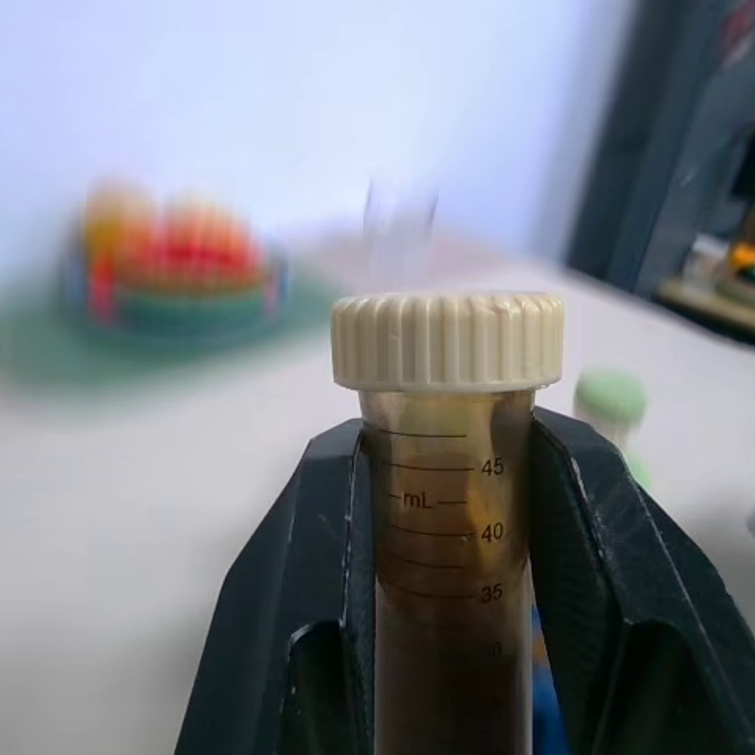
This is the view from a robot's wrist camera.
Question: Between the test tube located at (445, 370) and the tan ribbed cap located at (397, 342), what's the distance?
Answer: 0.8 cm

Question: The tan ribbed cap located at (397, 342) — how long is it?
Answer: 3.2 cm

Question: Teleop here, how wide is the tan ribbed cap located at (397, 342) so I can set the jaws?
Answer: 1.3 cm

